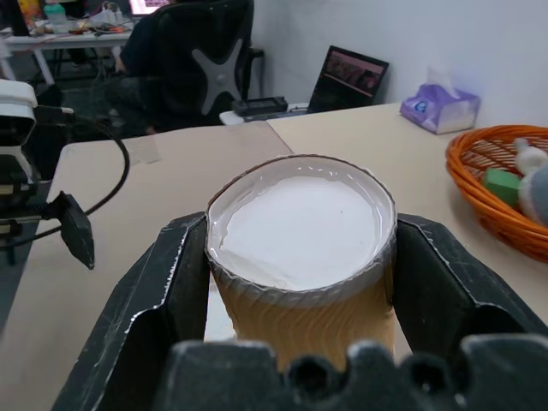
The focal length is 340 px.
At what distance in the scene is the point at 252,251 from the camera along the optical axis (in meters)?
0.091

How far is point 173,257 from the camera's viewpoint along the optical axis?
0.071m

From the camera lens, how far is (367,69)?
38.17 inches

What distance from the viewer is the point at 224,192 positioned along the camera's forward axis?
0.357ft

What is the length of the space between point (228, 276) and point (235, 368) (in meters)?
0.032

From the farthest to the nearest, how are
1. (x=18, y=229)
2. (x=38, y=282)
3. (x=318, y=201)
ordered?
1. (x=38, y=282)
2. (x=18, y=229)
3. (x=318, y=201)

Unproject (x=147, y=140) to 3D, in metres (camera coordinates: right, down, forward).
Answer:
(-0.236, -0.118, 0.654)

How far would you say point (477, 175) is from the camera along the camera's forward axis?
471 millimetres

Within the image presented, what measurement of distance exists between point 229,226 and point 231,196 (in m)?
0.012

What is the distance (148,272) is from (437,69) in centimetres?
80.5

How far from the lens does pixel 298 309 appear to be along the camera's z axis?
78mm

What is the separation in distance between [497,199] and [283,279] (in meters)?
0.374

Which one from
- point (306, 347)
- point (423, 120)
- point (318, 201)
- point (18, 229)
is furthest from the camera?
point (423, 120)

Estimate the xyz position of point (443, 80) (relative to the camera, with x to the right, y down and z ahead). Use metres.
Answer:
(0.355, -0.250, 0.695)

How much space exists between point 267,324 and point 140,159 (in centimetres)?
55.9

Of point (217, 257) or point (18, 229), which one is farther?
point (18, 229)

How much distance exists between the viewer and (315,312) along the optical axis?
3.09 inches

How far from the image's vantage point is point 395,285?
9.0 cm

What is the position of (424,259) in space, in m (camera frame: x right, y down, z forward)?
(0.033, 0.012, 0.073)

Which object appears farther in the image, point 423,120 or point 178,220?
point 423,120

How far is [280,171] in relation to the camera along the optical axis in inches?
4.54

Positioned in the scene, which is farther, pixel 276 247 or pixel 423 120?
pixel 423 120

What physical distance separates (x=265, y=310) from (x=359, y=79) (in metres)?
1.029
